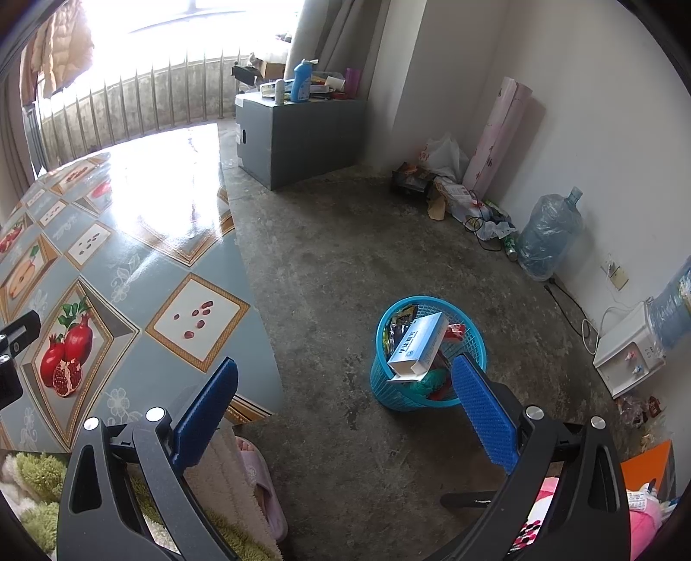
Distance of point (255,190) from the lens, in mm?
Depth: 1136 millimetres.
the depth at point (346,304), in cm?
81.7 centimetres.
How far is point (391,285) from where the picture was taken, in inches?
Maybe 35.3 inches.
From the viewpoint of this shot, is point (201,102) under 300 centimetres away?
Yes.
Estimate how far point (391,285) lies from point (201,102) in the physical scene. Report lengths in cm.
Roughly 225.0 centimetres in a straight line.
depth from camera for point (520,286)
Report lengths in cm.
I'd estimate 101.7 centimetres.
